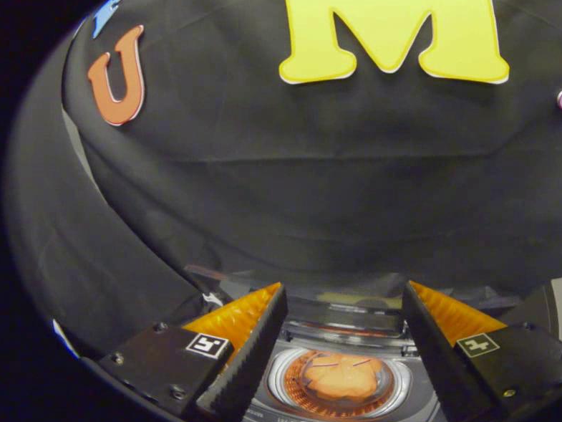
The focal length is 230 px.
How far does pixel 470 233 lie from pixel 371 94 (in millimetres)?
470

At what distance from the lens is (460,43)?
0.157 metres

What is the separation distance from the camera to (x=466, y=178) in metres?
0.344

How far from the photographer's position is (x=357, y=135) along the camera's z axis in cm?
36.1

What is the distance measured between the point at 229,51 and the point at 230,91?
8.8 cm

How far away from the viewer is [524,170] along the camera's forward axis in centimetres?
26.7

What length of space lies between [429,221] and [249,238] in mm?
522

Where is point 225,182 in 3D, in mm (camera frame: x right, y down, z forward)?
(-143, -78, 565)

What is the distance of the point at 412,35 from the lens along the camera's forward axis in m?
0.182

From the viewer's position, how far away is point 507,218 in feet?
1.195

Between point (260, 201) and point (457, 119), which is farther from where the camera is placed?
point (260, 201)

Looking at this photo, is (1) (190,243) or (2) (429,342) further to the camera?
(1) (190,243)

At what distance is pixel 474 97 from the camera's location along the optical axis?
0.727 ft

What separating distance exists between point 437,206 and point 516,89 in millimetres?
342

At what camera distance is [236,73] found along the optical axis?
12.74 inches

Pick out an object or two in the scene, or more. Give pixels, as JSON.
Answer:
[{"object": "small top-loading washing machine", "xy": [341, 419]}, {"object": "orange garment", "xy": [341, 377]}]

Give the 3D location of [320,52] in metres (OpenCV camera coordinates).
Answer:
(0.036, -0.259, 0.254)

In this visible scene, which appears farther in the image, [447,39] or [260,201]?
[260,201]
